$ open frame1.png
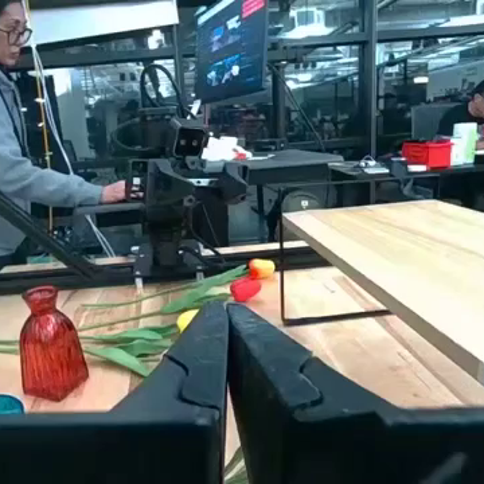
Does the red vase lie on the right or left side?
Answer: left
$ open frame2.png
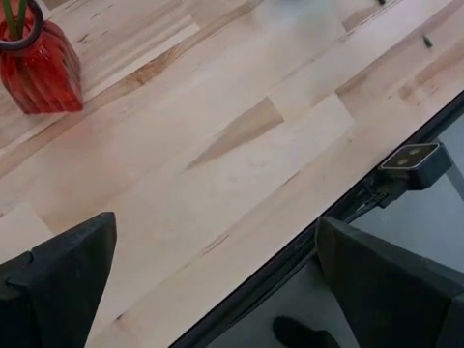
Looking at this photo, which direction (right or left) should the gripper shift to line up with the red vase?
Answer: left
